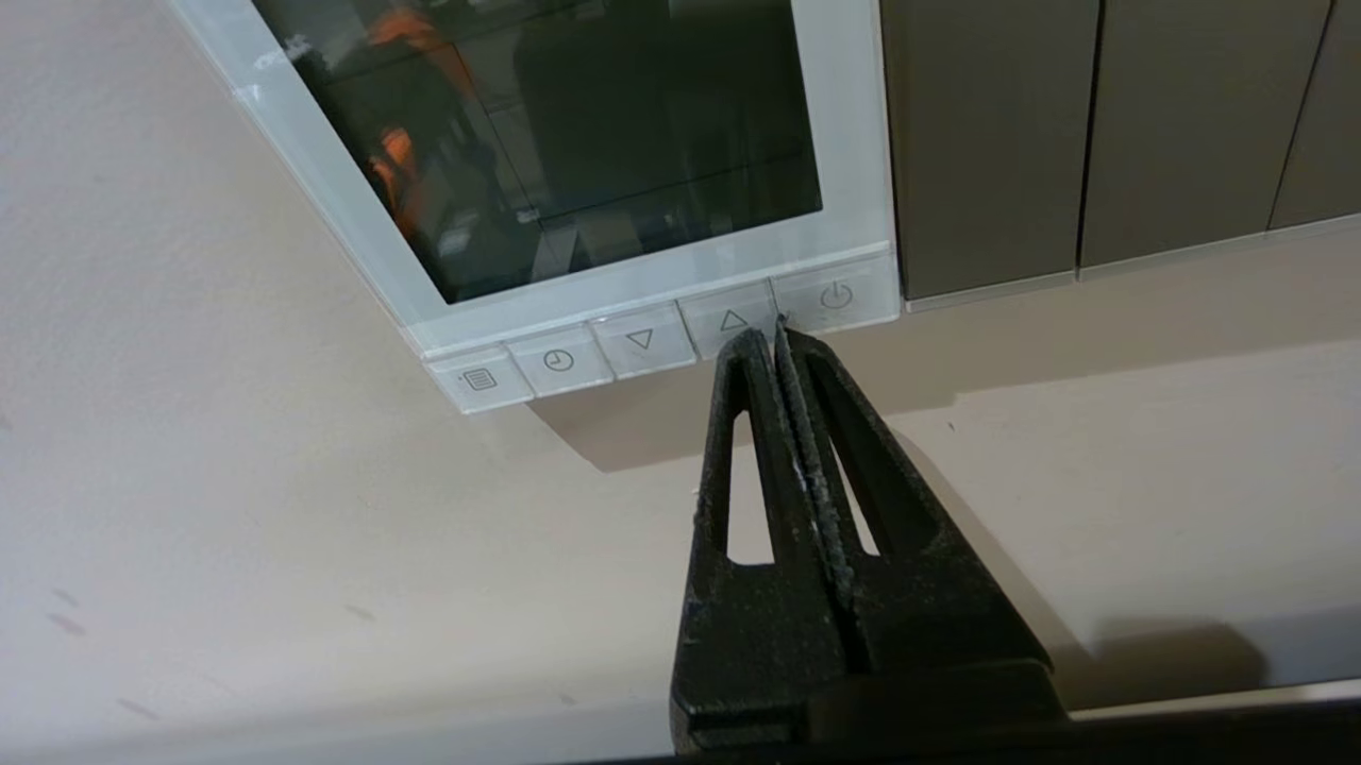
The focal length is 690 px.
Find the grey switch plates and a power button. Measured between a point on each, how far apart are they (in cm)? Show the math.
Grey switch plates: pixel (1198, 128), depth ≈ 9.6 cm
Power button: pixel (837, 296), depth ≈ 11.3 cm
Difference in the image plane ≈ 5.2 cm
Depth difference = 11.3 - 9.6 = 1.7 cm
Straight-line distance = √(difference in the image plane² + depth difference²) = √(5.2² + 1.7²) = 5.5 cm
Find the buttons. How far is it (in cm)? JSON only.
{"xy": [648, 340], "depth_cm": 11.9}
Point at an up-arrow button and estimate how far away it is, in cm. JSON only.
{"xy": [733, 317], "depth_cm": 11.5}
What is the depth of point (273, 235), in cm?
12.2
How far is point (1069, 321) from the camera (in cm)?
14.1
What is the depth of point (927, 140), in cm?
9.8
